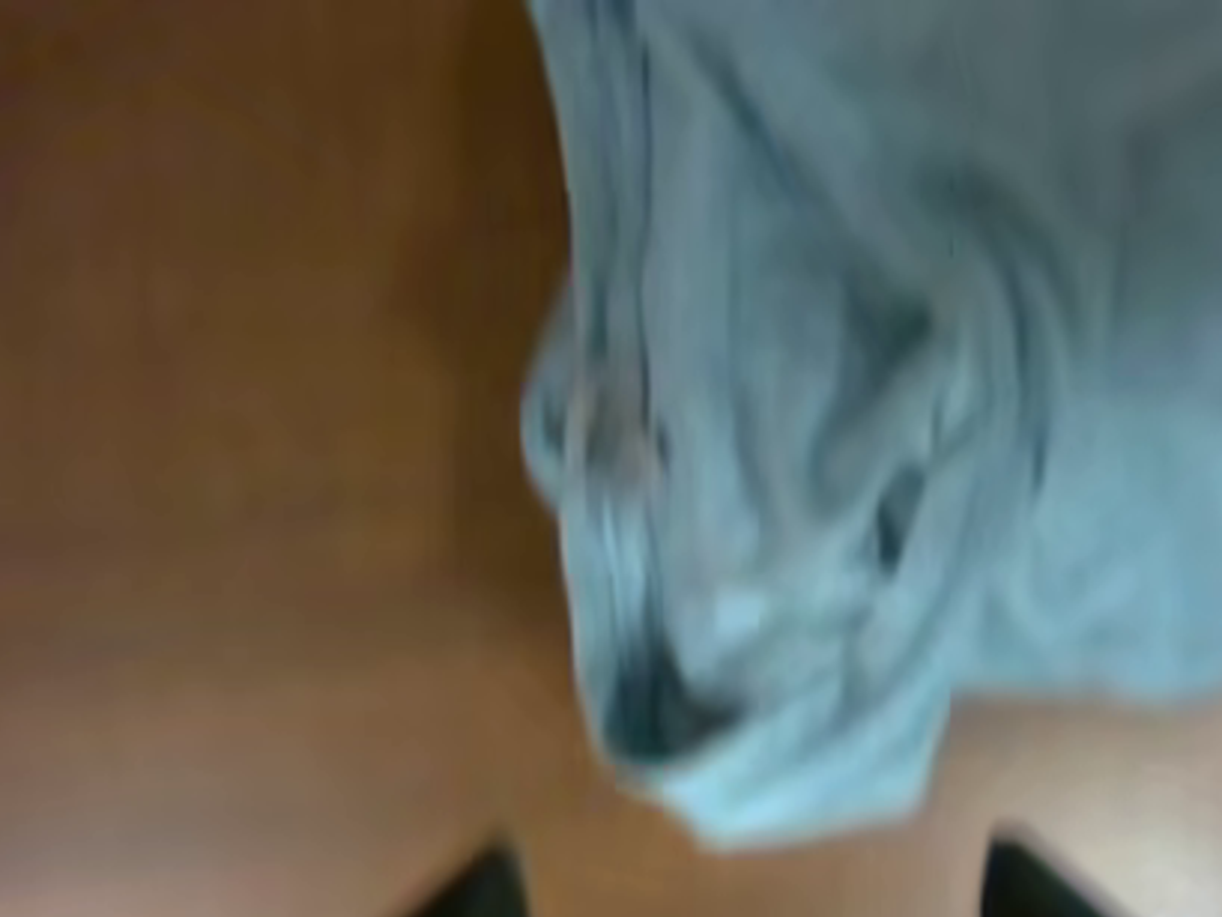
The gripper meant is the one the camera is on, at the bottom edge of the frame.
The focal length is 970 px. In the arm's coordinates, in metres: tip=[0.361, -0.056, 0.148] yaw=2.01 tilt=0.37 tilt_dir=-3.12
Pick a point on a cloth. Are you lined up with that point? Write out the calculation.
Cloth: pixel (948, 413)
Going straight down, the gripper lands at: (674, 639)
Error right in the image ≈ 0.052 m
Error up in the image ≈ 0.047 m
Image right, in the arm's axes = (cos(yaw), sin(yaw)) = (cos(2.01), sin(2.01)) = (-0.425, 0.905)
Image up, in the arm's axes = (-sin(yaw), cos(yaw)) = (-0.905, -0.425)
Move = error right · image right + error up · image up = 0.052 · (-0.425, 0.905) + 0.047 · (-0.905, -0.425) = (-0.065, 0.027) m
New position = tip + move = (0.361, -0.056) + (-0.065, 0.027) = (0.296, -0.029) m
Distance to move = √((-0.065)² + 0.027²) = 0.070 m
Lined up (within 0.02 m)? 0.070 ≥ 0.02, so no
